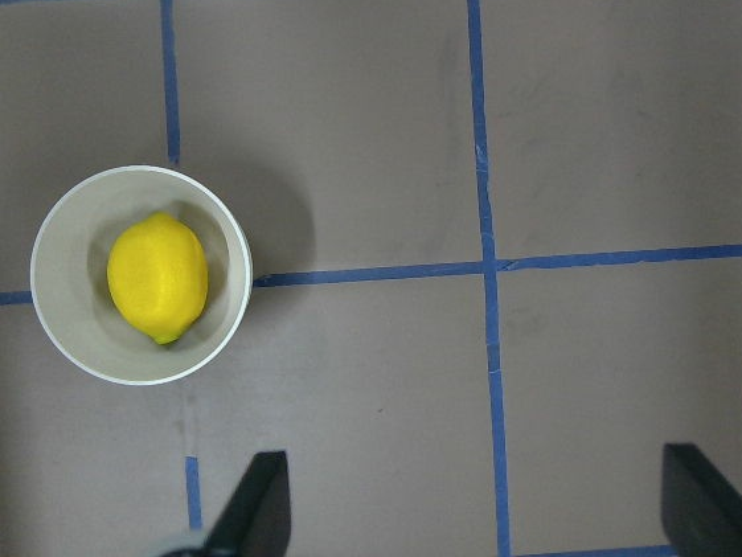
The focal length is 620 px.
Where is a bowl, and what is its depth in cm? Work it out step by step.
Location: (83, 324)
Edges: (141, 166), (141, 384)
Span in pixels = 384 - 166 = 218 px
Actual span ≈ 15.0 cm
Depth = focal length * actual span / span in pixels = 620 * 15.0 / 218 = 42.7 cm
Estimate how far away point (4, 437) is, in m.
0.491
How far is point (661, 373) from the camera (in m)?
0.496
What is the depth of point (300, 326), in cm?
49.3
